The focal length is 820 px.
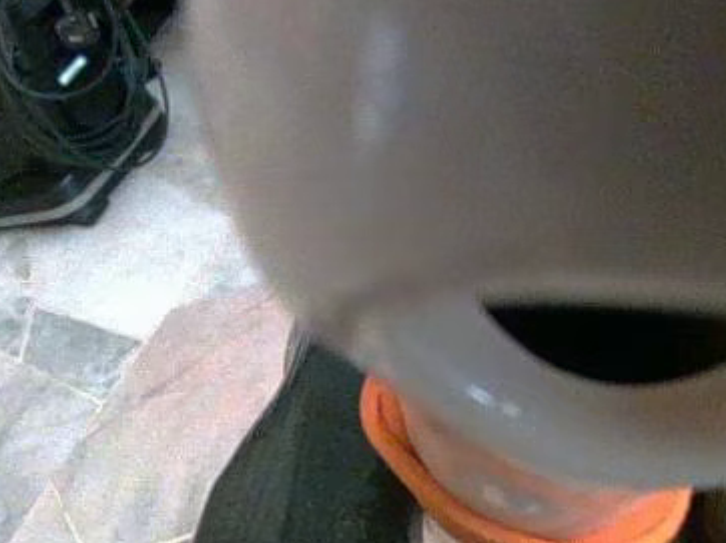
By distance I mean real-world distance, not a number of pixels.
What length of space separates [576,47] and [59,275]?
113.4 cm

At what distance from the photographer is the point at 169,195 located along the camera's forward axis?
1168 millimetres

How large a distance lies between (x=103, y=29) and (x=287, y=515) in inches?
43.91

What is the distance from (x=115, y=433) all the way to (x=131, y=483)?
69 millimetres

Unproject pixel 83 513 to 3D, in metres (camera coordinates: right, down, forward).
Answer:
(-0.284, 0.249, 0.876)

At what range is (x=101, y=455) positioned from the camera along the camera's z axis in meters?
0.915

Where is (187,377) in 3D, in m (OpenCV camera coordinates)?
(-0.196, 0.120, 0.956)

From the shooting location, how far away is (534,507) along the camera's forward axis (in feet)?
0.200

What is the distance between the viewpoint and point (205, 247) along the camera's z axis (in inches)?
42.67

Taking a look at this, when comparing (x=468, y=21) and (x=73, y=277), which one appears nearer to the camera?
(x=468, y=21)

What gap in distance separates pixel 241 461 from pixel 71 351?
1008 mm

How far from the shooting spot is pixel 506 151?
2.02 inches

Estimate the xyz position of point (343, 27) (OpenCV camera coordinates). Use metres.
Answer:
(-0.001, -0.016, 0.052)

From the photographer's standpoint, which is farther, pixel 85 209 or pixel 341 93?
pixel 85 209

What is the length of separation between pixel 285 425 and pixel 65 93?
1068mm

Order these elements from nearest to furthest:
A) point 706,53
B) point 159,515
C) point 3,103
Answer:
1. point 706,53
2. point 159,515
3. point 3,103

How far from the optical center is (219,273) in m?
1.049

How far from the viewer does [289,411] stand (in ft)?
0.225

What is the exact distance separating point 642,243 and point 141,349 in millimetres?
988

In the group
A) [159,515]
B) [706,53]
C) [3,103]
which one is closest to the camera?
[706,53]

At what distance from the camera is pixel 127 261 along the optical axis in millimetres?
1097

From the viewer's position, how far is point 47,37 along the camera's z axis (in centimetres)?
102.1
